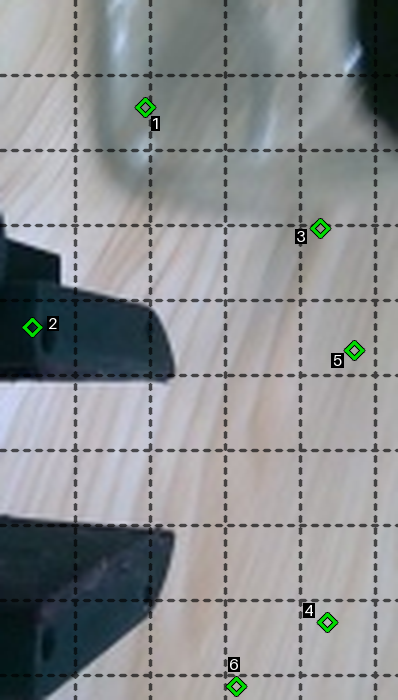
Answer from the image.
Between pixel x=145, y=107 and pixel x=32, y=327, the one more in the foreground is pixel x=32, y=327.
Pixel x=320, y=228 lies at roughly two hundred sixty-five millimetres from the camera.
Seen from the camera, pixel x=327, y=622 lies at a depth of two hundred sixty-two millimetres.
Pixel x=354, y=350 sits two hundred seventy-nine millimetres from the camera.
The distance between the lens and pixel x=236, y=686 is two hundred twenty-four millimetres.
